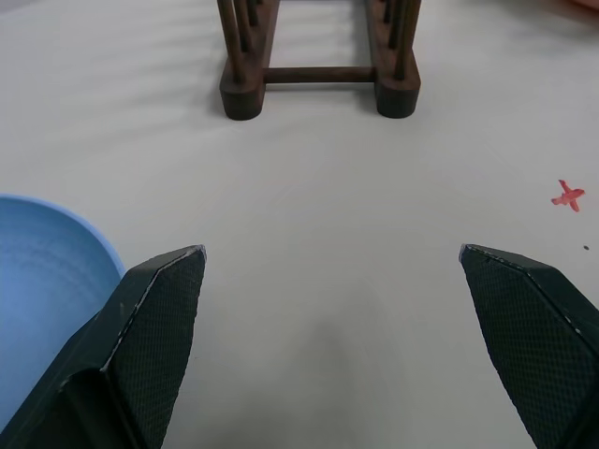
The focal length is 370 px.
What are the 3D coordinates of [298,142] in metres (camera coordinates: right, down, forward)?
(0.000, -0.047, 0.210)

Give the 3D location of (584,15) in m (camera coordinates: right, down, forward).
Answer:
(0.235, -0.174, 0.301)

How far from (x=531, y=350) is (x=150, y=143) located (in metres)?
0.207

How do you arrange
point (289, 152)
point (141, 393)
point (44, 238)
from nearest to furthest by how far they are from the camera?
1. point (141, 393)
2. point (44, 238)
3. point (289, 152)

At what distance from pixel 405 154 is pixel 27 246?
186 mm

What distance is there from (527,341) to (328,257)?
9.1 cm

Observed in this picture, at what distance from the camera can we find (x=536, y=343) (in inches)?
2.76

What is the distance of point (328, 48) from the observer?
11.19 inches

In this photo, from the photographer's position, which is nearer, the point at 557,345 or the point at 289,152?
the point at 557,345

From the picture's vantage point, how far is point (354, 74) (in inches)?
9.18

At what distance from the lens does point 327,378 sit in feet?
0.408

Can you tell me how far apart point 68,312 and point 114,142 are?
115mm

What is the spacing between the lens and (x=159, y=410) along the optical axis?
7.0 cm

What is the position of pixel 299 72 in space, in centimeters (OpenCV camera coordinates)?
(0.1, -9.9, 23.9)

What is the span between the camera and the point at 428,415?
0.350ft

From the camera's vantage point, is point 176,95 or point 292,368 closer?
point 292,368

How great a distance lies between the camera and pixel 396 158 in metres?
0.199

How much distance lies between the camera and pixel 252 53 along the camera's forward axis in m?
0.248

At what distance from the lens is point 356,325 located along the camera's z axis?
135 millimetres

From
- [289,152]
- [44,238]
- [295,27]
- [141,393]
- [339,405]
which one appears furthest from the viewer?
[295,27]

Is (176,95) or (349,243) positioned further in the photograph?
(176,95)

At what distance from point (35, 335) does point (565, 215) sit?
23.0 centimetres

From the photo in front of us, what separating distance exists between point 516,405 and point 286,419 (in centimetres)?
6.6
